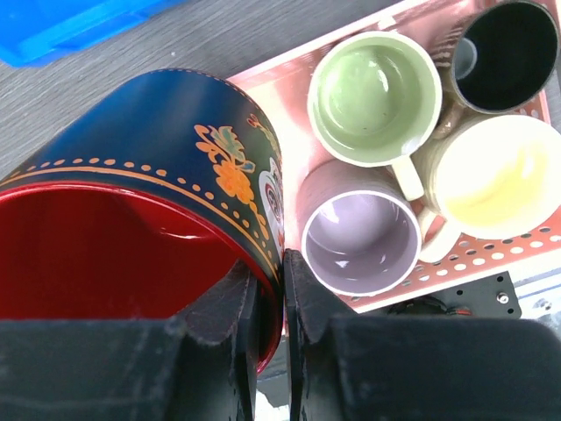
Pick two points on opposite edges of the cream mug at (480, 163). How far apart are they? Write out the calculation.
Real size ≈ 9.2 cm
Edges: (467, 120), (505, 238)
Size in the image = √((505 − 467)² + (238 − 120)²) = 124 px
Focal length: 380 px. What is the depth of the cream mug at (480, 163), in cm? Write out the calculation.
Depth = focal length × real size ÷ size in the image = 380 × 9.2 ÷ 124 = 28.2 cm
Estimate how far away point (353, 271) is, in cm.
33.2
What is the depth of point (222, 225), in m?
0.100
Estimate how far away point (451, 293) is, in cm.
38.3
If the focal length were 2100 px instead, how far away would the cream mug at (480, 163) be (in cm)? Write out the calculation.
Depth = focal length × real size ÷ size in the image = 2100 × 9.2 ÷ 124 = 155.8 cm
